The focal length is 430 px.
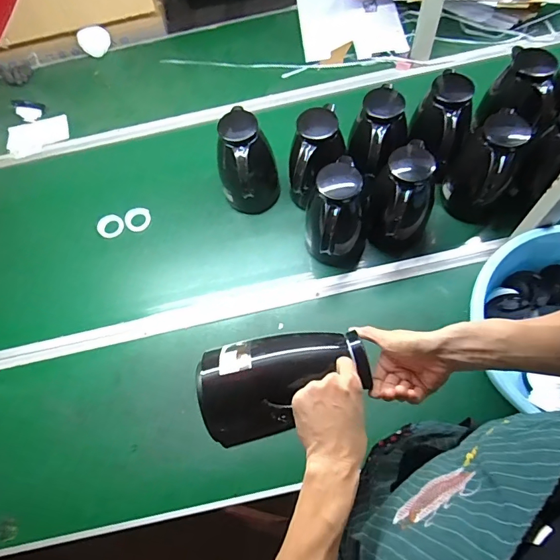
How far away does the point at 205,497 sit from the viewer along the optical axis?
76.0 cm

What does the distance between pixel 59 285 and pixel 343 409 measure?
0.735m

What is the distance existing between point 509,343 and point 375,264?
462 mm

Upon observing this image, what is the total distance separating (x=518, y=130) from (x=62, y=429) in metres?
1.050

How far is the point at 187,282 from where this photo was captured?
0.930m

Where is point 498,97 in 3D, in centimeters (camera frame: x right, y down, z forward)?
(50.4, -42.1, 98.7)

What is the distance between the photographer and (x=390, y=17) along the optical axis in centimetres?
123.1

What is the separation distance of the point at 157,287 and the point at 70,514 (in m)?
0.447

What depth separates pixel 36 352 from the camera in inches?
34.82

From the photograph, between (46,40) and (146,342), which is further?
(46,40)

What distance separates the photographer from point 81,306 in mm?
914

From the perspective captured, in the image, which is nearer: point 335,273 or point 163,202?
point 335,273

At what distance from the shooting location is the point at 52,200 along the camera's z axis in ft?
3.187

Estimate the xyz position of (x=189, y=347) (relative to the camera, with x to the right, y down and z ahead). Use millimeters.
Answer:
(-178, 133, 840)

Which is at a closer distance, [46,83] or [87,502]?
[87,502]

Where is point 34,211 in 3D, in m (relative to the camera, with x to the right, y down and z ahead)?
(-0.554, -0.155, 0.955)

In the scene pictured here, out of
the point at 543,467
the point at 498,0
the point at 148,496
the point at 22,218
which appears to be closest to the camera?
the point at 543,467

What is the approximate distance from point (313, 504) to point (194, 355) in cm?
48.9

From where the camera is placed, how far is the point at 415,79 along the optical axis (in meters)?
1.125

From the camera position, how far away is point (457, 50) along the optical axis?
1.178 m

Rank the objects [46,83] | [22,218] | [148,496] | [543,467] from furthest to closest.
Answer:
1. [46,83]
2. [22,218]
3. [148,496]
4. [543,467]

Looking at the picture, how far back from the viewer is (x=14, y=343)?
2.949ft

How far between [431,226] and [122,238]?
2.319 feet
